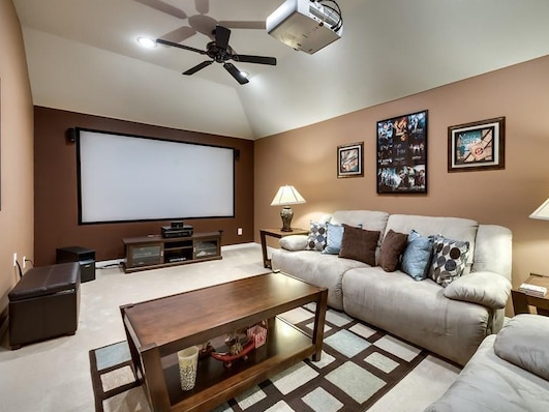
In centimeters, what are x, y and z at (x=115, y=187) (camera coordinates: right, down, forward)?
(-252, -29, 443)

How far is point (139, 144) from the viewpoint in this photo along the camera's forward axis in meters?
4.62

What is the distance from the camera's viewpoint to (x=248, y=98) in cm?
476

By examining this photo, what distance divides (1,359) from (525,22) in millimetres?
4616

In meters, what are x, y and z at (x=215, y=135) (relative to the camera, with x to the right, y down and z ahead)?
(-1.15, -1.40, 5.39)

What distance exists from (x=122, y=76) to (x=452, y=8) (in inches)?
157

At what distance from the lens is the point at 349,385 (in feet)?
5.47

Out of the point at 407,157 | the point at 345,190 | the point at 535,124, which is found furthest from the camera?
the point at 345,190

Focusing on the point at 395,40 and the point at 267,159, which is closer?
the point at 395,40

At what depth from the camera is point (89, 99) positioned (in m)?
4.04

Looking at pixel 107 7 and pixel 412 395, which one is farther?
pixel 107 7

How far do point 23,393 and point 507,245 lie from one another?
3511 millimetres

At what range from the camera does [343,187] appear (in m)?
3.97

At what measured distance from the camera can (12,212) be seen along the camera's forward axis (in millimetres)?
2722

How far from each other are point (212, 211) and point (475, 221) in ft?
14.1

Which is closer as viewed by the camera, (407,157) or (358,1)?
(358,1)

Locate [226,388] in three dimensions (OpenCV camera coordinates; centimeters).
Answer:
(-25, 99, 150)

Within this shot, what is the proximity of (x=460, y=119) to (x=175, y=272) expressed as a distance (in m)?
4.05

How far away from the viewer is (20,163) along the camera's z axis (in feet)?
10.0

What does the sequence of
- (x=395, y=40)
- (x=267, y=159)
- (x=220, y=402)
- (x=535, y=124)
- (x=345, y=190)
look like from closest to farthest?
(x=220, y=402) → (x=535, y=124) → (x=395, y=40) → (x=345, y=190) → (x=267, y=159)

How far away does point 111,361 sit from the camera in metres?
1.98

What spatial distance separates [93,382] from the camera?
1.77 metres

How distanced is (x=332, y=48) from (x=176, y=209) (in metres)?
3.64
